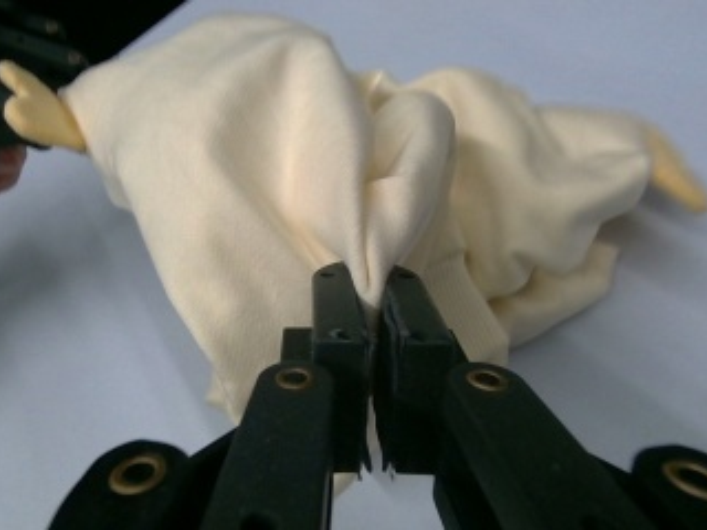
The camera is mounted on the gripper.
(1) Distance between point (x=686, y=34) and the cloth near (x=288, y=166) please
No need to be exact.
Solution: ~10 in
(2) I'd like the distance from the camera to the cloth near (x=288, y=166). No need to be exact.
Solution: About 5 in from the camera.
(3) Does point (x=80, y=224) fall at a range of less than 6.9 in from the camera?
Solution: No
(4) Measure the straight-line distance from point (x=193, y=129) to point (x=80, y=224). No need to be exact.
Solution: 10 in or so.
(5) I'm trying to figure out how much farther back point (x=686, y=34) is than point (x=681, y=210). Any idea? No need to be exact.
Solution: 2 in more distance.
(6) Point (x=544, y=493) — depth? No need to be exact.
Solution: Maybe 2 in.
(7) Distance of point (x=436, y=374) from the lens? No need to be exact.
Solution: Point (x=436, y=374) sits about 3 in away.
